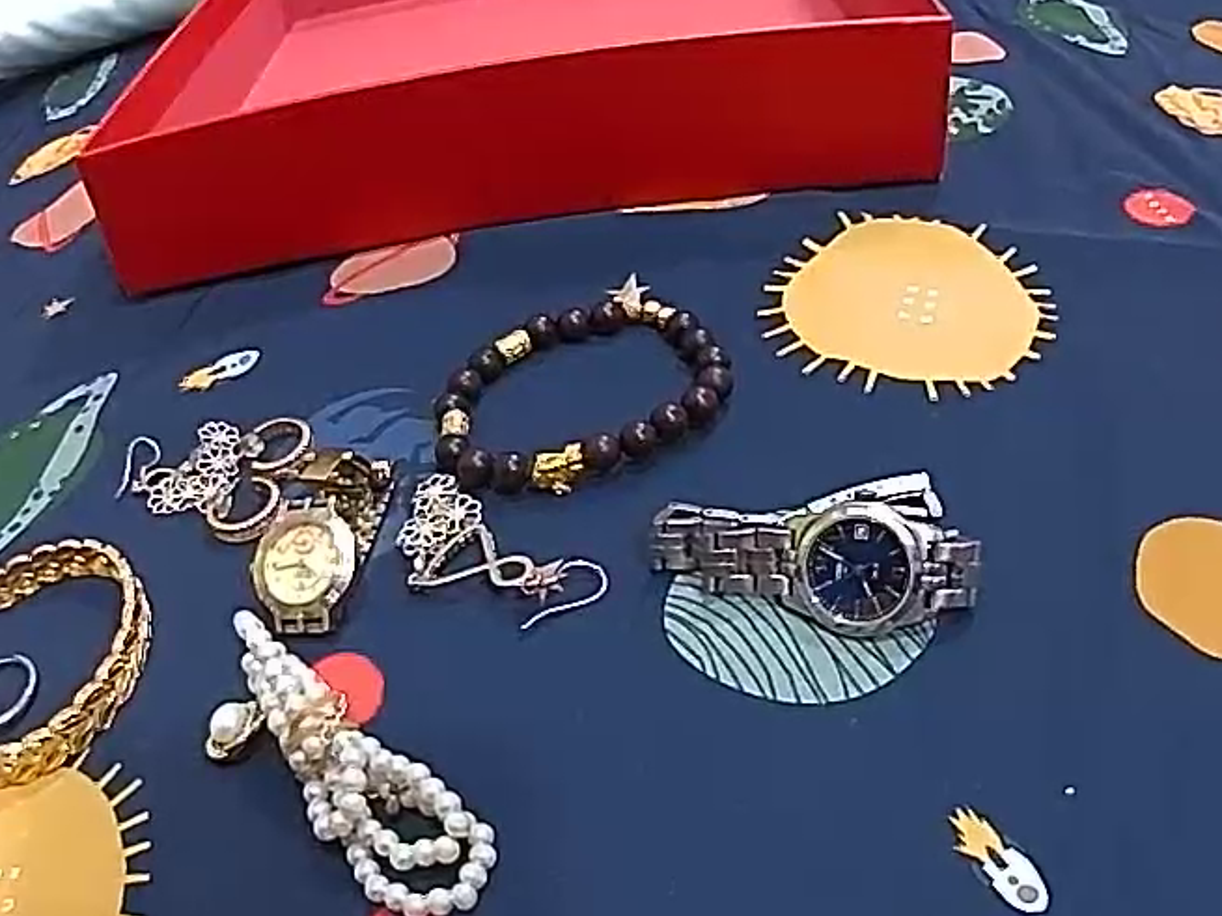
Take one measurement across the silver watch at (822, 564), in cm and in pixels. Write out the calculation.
Physical size ~ 5.3 cm
Edges: (693, 581), (978, 545)
Apparent size = sqrt((978 - 693)**2 + (581 - 545)**2) = 287 px
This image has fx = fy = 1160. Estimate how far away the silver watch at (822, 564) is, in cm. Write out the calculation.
Depth = focal length * physical size / apparent size = 1160 * 5.3 / 287 = 21.4 cm
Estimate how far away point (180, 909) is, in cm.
17.5
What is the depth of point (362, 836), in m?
0.178
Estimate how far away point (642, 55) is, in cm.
26.2
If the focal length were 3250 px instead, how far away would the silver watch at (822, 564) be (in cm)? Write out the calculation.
Depth = focal length * physical size / apparent size = 3250 * 5.3 / 287 = 60.0 cm
